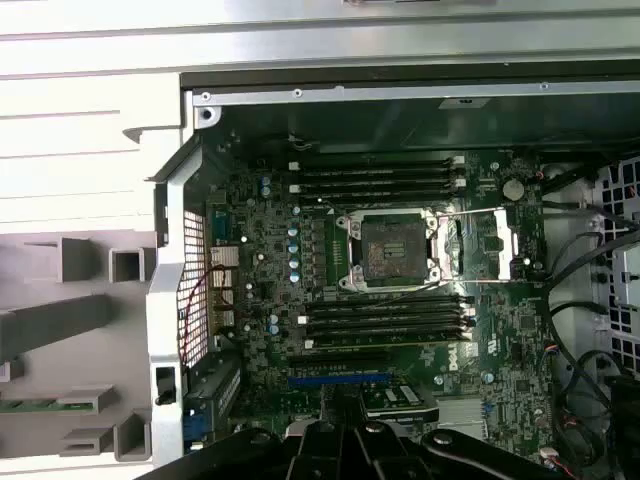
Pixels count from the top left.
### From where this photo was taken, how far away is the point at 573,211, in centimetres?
Close to 38.5 centimetres.

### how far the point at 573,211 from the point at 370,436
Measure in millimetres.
I get 368 millimetres.

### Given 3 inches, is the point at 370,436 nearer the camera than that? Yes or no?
No.

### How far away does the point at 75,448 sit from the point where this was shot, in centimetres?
The point at 75,448 sits about 34.7 centimetres away.

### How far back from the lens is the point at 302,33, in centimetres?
38.3 centimetres or so.

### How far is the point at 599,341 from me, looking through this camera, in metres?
Approximately 0.378 metres.

